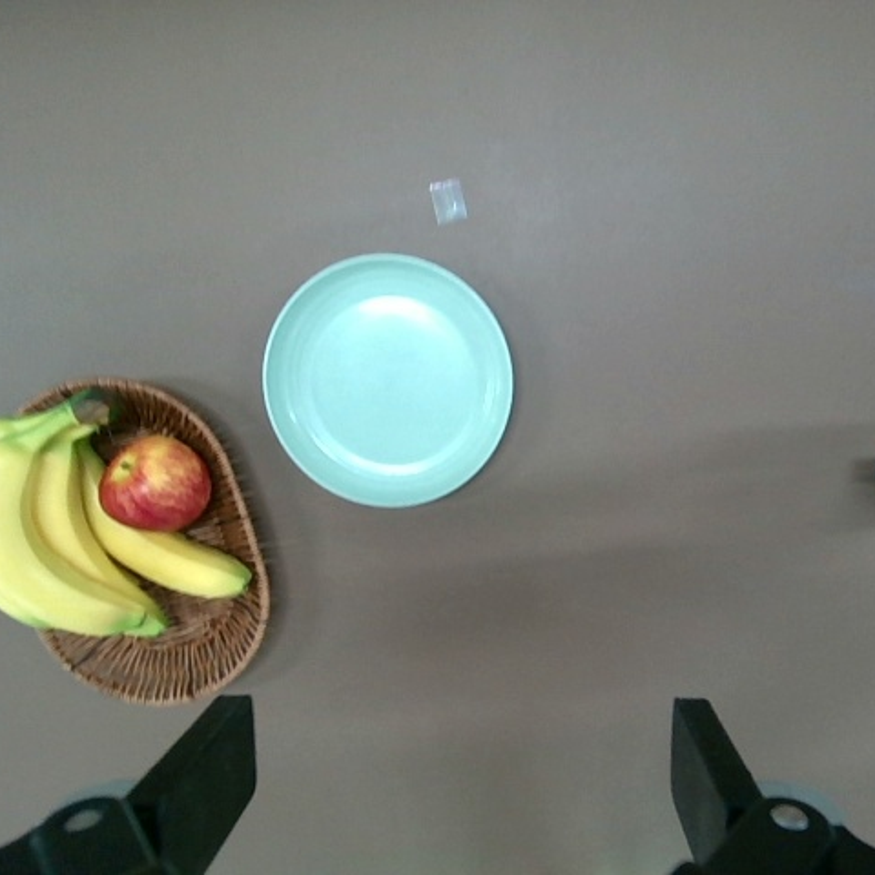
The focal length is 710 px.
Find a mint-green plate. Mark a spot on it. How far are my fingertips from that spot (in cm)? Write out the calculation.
Where the fingertips would meet: pixel (466, 712), depth ≈ 16.4 cm
Mint-green plate: pixel (385, 369), depth ≈ 57.2 cm
Ahead = object depth - fingertip depth = 57.2 - 16.4 = 40.8 cm
Right of the fingertips ≈ -9.1 cm
Down from the fingertips ≈ -12.4 cm
Straight-line distance = sqrt(ahead^2 + right^2 + down^2) = sqrt(40.8^2 + (-9.1)^2 + (-12.4)^2) = 43.6 cm
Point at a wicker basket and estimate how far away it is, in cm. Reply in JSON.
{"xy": [210, 638], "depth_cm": 60.6}
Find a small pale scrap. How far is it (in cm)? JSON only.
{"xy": [451, 208], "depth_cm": 55.6}
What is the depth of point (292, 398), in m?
0.570
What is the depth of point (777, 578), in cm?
59.8
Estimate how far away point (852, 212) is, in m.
0.549
